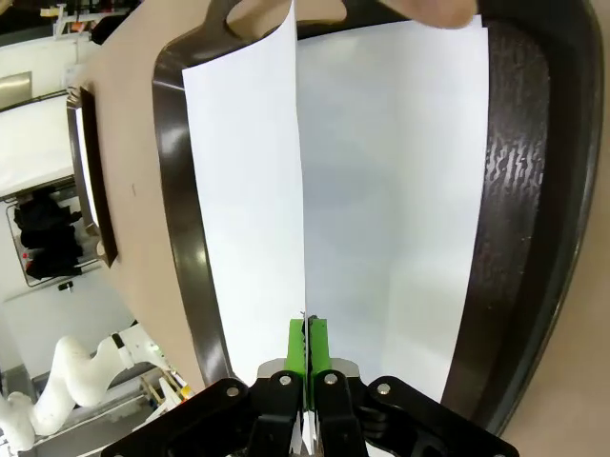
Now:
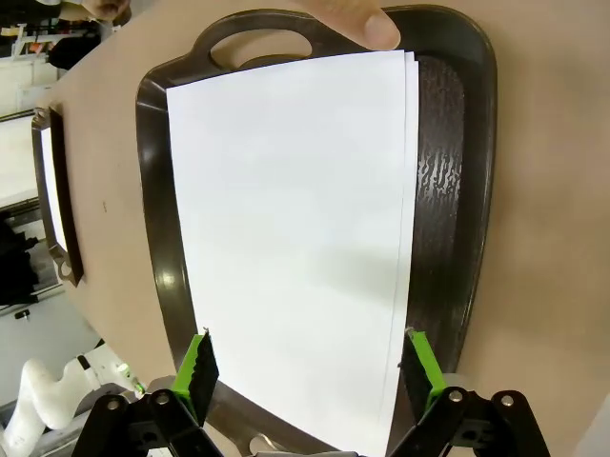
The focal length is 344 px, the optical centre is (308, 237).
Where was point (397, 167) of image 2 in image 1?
[457, 169]
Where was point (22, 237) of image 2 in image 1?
[67, 211]
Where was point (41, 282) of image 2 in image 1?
[85, 255]
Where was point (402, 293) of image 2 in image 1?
[451, 328]
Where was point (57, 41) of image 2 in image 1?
[100, 19]
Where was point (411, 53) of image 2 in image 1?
[477, 19]
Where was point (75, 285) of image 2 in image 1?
[109, 265]
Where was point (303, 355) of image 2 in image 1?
hidden
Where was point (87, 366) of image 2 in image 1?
[121, 344]
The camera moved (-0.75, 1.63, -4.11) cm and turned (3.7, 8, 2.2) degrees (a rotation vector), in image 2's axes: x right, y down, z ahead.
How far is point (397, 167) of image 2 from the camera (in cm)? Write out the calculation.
Match in image 1: (457, 169)
Lens distortion: too large to triangulate
Depth ≈ 17.1 cm
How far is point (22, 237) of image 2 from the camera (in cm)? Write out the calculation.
Match in image 1: (67, 211)
Lens distortion: too large to triangulate
Depth ≈ 299.1 cm
